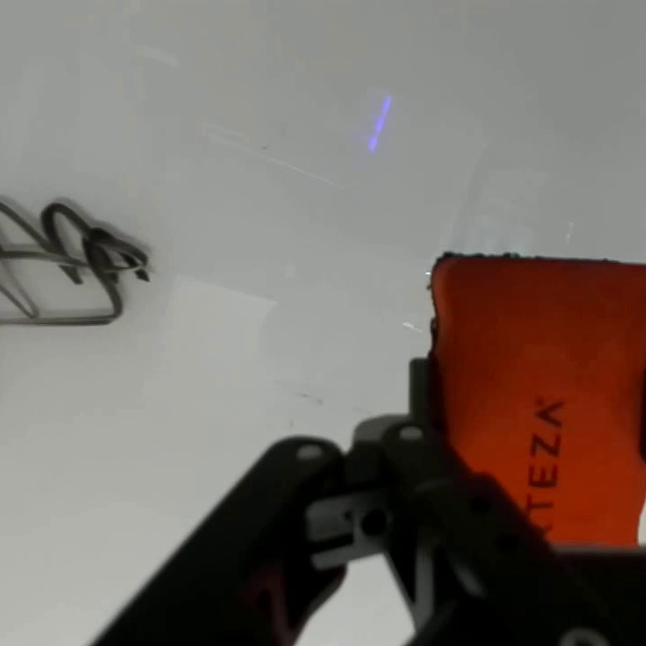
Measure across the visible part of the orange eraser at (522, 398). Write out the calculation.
Actual size ≈ 4.7 cm
Edges: (437, 395), (641, 404)
Size in pixels = √((641 − 437)² + (404 − 395)²) = 204 px
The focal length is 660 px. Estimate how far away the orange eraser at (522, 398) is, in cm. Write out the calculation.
Distance from the camera = focal length × actual size / size in pixels = 660 × 4.7 / 204 = 15.2 cm
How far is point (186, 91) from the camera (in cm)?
26.1
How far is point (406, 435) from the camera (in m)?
0.124
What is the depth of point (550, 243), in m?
0.271
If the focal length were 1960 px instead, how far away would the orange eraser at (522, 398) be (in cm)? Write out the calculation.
Distance from the camera = focal length × actual size / size in pixels = 1960 × 4.7 / 204 = 45.2 cm
